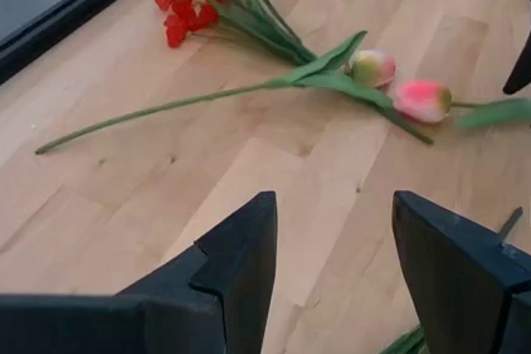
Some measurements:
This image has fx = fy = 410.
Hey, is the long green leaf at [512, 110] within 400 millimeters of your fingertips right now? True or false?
true
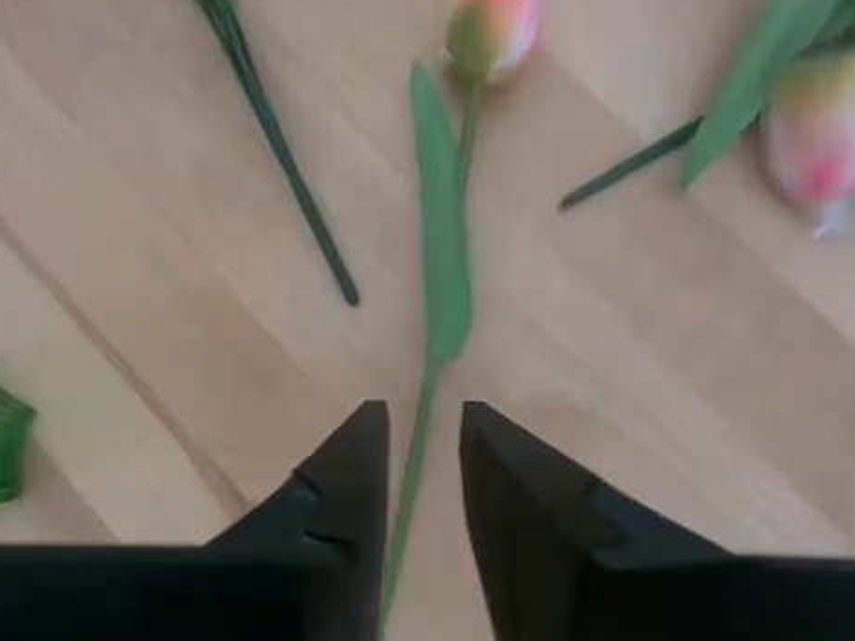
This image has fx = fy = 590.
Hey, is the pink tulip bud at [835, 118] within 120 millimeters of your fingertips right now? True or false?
false
